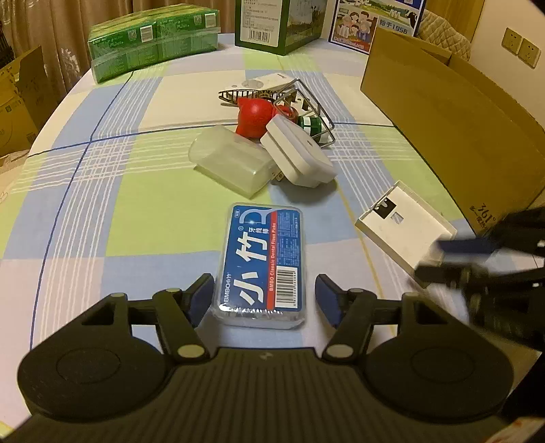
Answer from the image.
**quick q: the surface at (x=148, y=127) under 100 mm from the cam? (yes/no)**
no

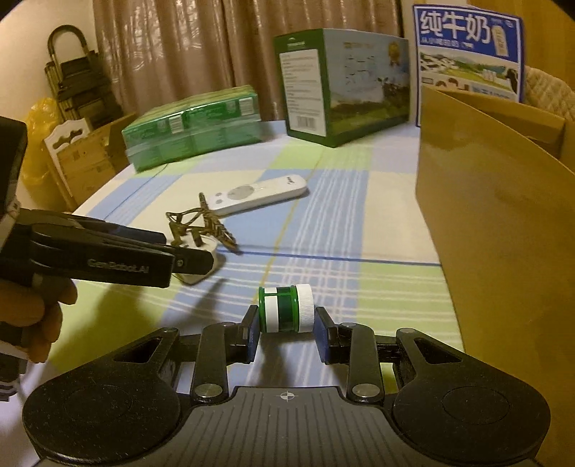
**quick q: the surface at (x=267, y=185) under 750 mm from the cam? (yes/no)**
yes

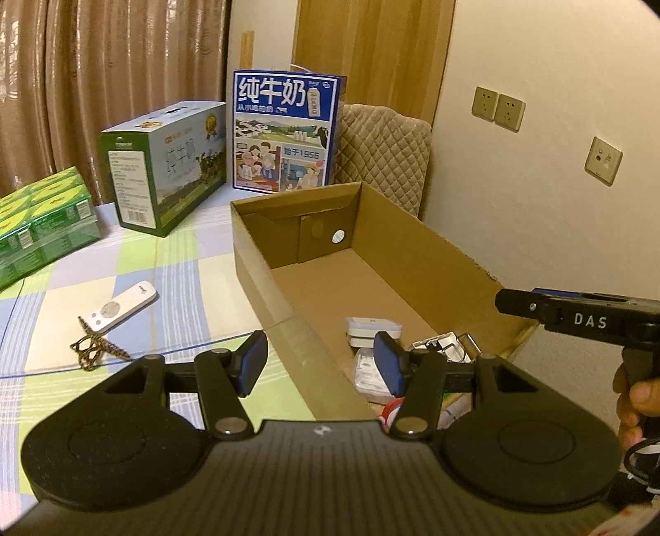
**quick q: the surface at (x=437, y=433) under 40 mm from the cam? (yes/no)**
no

